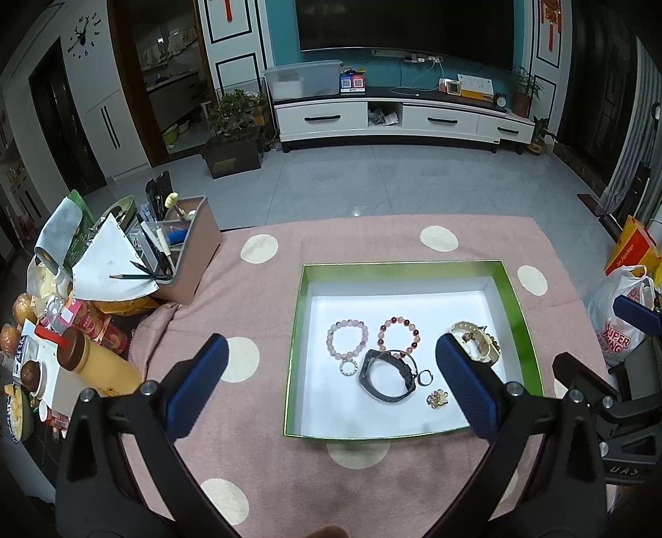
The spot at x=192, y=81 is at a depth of 96.8 inches.
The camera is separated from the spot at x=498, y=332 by 11.6 inches.
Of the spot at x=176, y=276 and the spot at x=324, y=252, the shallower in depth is the spot at x=176, y=276.
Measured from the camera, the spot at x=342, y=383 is 11.3 inches away.
